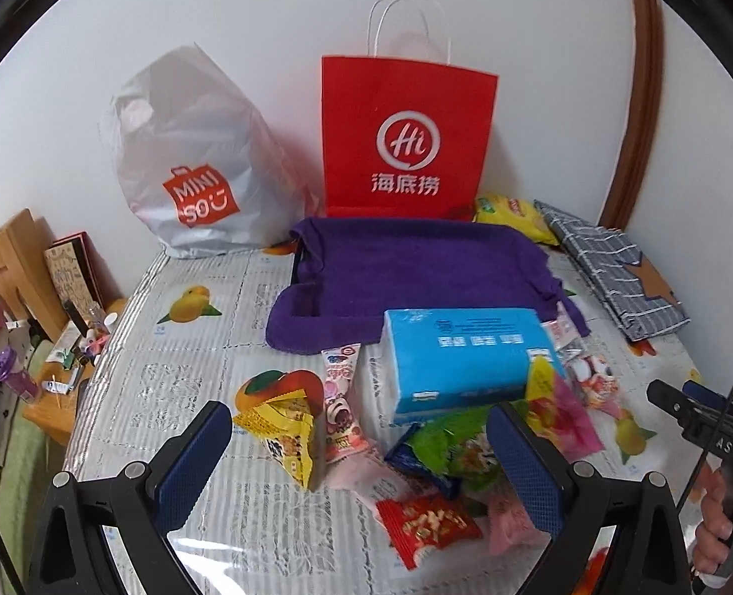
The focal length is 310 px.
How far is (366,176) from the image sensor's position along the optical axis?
0.406 m

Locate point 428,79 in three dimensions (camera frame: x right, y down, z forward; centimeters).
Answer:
(7.9, -27.6, 31.0)

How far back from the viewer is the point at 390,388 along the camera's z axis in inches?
9.35

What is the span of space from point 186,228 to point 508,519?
1.598 feet

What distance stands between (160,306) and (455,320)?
35.4 cm

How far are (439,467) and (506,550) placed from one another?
4.27 inches

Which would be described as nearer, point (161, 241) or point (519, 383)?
point (519, 383)

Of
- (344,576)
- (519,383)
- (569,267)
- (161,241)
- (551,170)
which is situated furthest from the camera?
(551,170)

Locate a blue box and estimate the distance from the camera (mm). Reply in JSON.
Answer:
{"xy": [464, 354], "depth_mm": 230}

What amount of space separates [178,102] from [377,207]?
30.7cm

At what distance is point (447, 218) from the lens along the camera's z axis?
0.449 meters

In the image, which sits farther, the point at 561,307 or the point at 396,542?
the point at 561,307

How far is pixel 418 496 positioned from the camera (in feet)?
0.609

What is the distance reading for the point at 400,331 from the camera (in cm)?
24.6

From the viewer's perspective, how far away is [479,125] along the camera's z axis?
35.1 centimetres

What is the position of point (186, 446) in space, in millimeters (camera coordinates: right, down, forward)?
(-52, 43, 71)

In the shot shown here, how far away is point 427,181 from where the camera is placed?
0.410m

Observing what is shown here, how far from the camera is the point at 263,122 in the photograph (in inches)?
14.04
